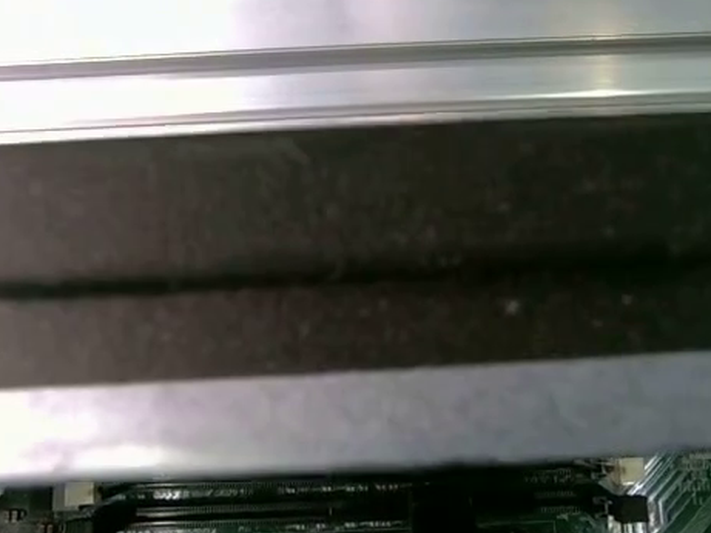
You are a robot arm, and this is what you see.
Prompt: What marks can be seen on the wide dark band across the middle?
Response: Small pale specks

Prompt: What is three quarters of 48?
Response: 36

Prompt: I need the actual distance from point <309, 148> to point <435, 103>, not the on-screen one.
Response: 19.1 cm

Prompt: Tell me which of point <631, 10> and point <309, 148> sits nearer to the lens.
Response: point <309, 148>

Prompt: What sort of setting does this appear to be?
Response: Inside or over computer hardware

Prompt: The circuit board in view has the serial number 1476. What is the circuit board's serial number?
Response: The circuit board's serial number is 1476.

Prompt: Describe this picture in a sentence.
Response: A blurry close-up shows shiny silver metal bands above and below a wide dark brown-black band, with part of a green circuit board and dark slots along the bottom edge.

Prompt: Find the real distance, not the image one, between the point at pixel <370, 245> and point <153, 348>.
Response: 1.3 cm

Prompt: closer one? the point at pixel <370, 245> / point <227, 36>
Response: the point at pixel <370, 245>

